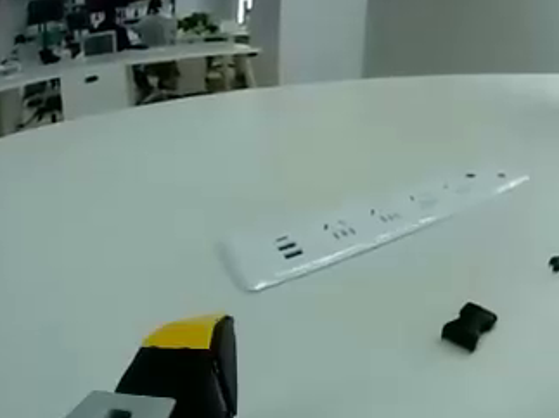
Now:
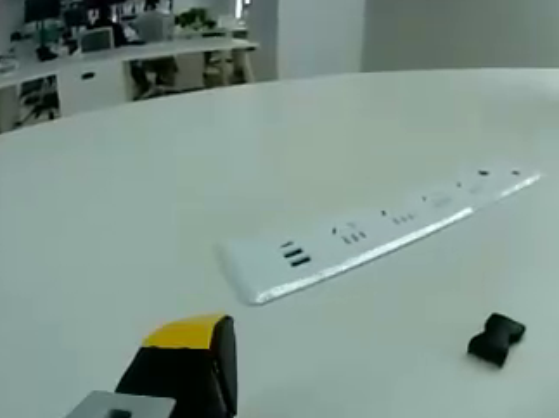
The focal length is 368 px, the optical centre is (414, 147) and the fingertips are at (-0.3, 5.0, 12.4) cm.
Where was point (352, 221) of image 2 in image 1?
[342, 219]
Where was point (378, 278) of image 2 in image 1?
[365, 271]
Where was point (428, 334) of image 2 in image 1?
[409, 323]
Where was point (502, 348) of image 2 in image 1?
[474, 334]
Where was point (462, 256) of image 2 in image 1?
[445, 251]
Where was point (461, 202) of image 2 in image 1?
[447, 203]
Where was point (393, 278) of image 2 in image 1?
[380, 271]
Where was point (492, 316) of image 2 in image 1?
[466, 305]
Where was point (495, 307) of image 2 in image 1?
[471, 297]
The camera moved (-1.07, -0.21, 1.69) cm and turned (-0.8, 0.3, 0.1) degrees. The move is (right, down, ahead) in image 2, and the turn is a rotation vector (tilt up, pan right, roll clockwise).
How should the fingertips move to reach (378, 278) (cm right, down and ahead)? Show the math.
Match in image 1: (365, 271)
Lens distortion: small
Without the rotation = (365, 271) rotated by (0.8, -0.3, -0.1) degrees = (363, 265)
Disparity in x = 363 - 378 = -15 px
Pixels from centre = 363 - 414 = -51 px
Depth = (focal length · move right - pixels from centre · move ahead) / disparity = (368 · (-1.07) - (-51) · 1.69) / (-15) = (-393.76 - (-86.19)) / (-15) = -307.57 / (-15) = 20.5 cm
Right of the camera ≈ -2.1 cm
Down from the camera ≈ 7.7 cm
Offset = (right, down, depth) - fingertips = (-2.1, 7.7, 20.5) - (-0.3, 5.0, 12.4) = (-1.8, 2.7, 8.1) cm
If I closed now, would that point be between the fingertips? no
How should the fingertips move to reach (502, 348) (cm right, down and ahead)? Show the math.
Match in image 1: (474, 334)
Lens distortion: too large to triangulate
Estimated depth ≈ 15.1 cm
Right of the camera ≈ 4.1 cm
Down from the camera ≈ 9.4 cm
Offset = (right, down, depth) - fingertips = (4.1, 9.4, 15.1) - (-0.3, 5.0, 12.4) = (4.4, 4.4, 2.7) cm
If I closed now, would that point be between the fingertips? no
